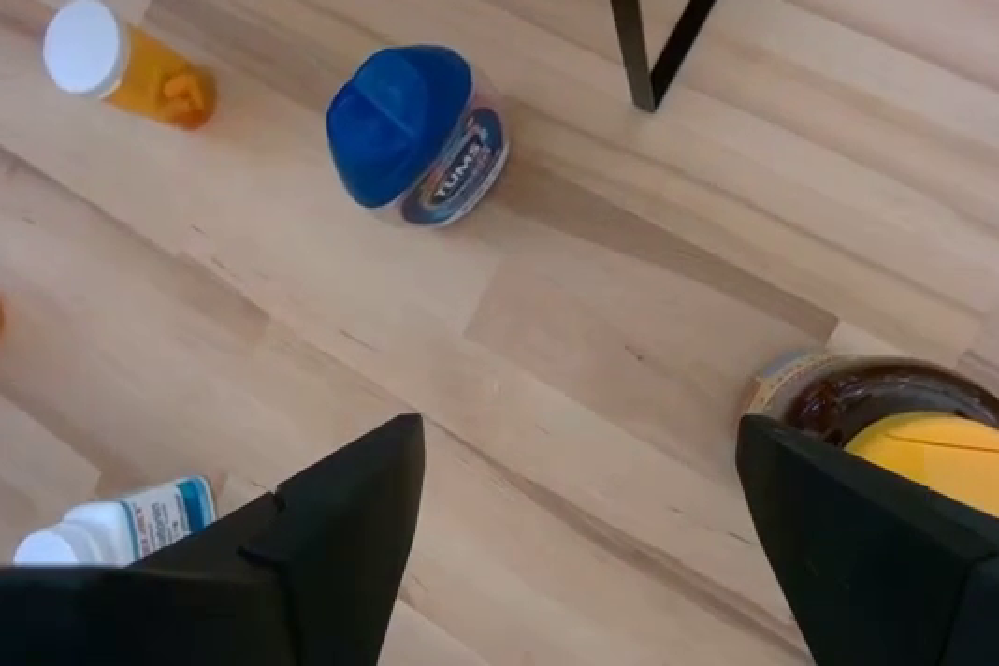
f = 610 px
[INFO] width of the blue bottle seen at x=416, y=133 in scene (centimeters): 7
[INFO] the blue bottle seen at x=416, y=133 distance from lens (centimeters): 23
